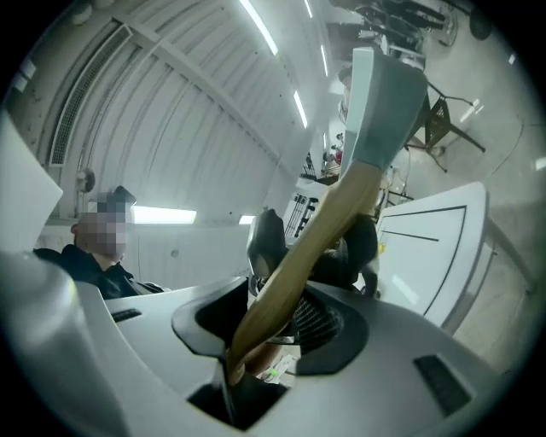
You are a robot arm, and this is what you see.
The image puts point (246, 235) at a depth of 11.9 ft.
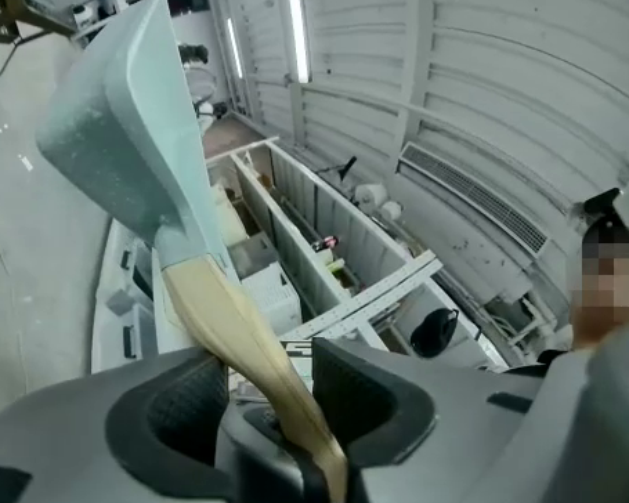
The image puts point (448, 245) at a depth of 5.6 ft.
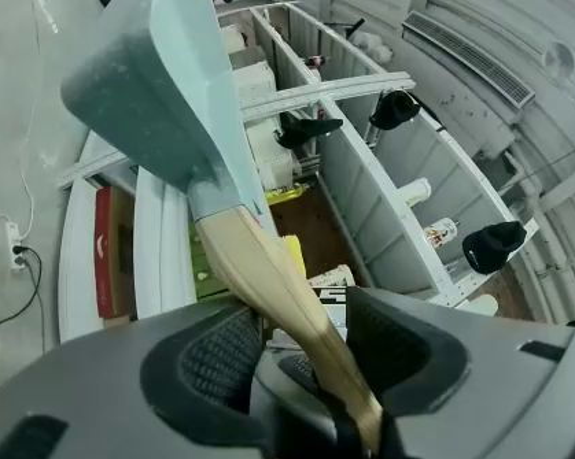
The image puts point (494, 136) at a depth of 3.2 ft.
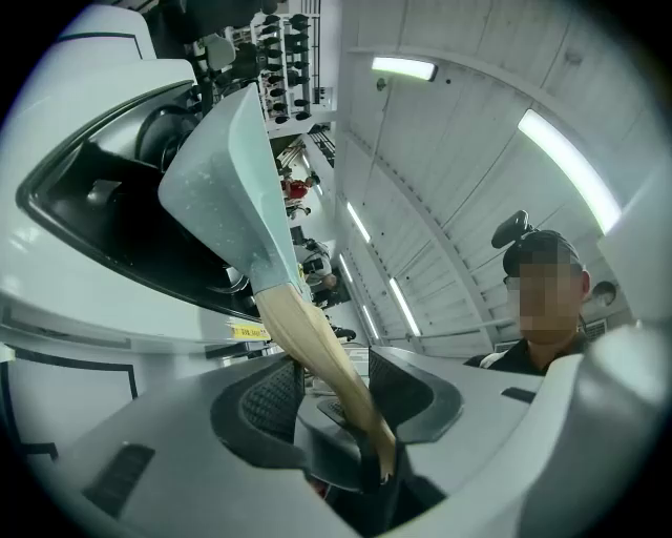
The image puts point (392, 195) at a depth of 9.0 ft.
